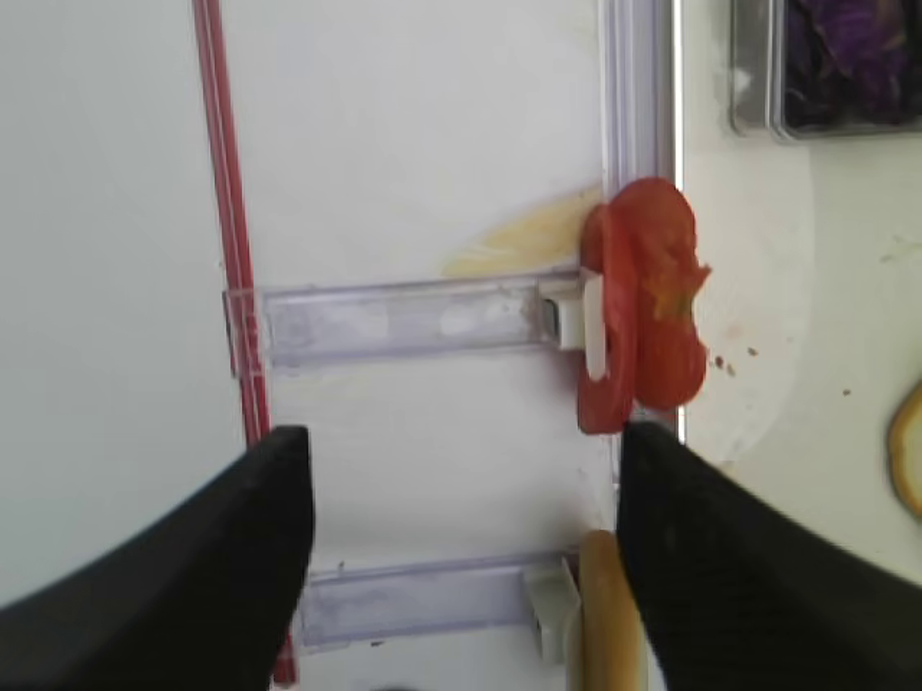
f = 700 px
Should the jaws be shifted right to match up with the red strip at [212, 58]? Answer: no
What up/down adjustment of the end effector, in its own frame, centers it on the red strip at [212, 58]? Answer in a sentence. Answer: I'd say 0.061 metres up.
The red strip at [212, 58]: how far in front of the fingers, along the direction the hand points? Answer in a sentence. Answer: I'd say 0.206 metres.
